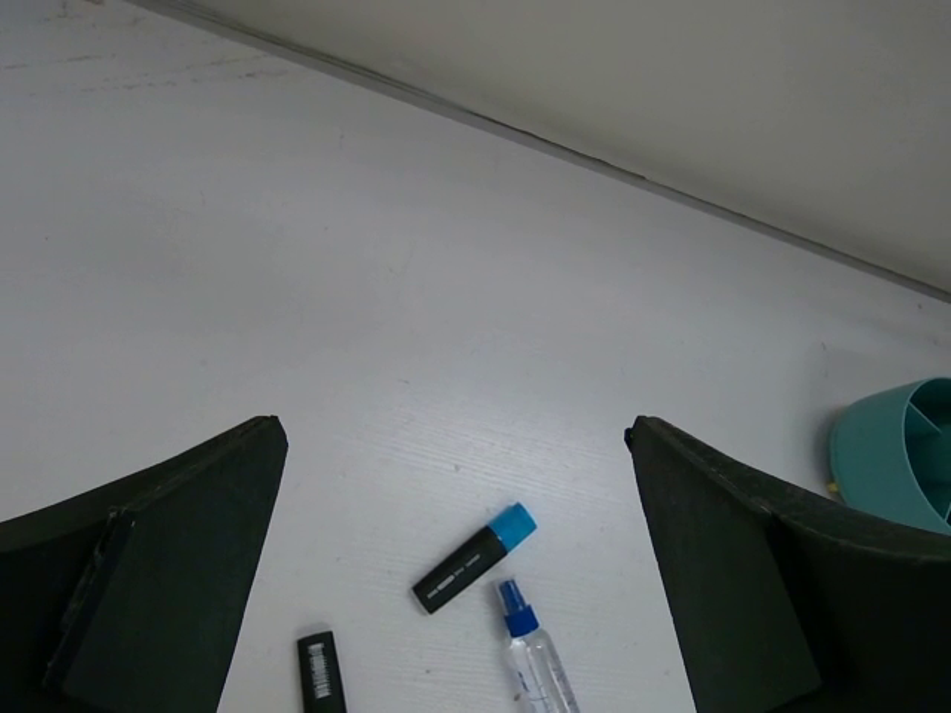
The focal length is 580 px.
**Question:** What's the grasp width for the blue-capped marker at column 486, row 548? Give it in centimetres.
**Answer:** 2.6 centimetres

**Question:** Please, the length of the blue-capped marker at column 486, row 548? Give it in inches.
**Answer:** 4.0 inches

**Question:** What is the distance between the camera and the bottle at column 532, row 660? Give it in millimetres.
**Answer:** 417 millimetres

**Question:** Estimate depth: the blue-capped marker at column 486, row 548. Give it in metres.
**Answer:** 0.437 metres

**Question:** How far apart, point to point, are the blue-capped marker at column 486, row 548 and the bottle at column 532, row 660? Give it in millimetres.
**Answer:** 84 millimetres

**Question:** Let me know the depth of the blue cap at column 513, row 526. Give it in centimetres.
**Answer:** 44.7 centimetres

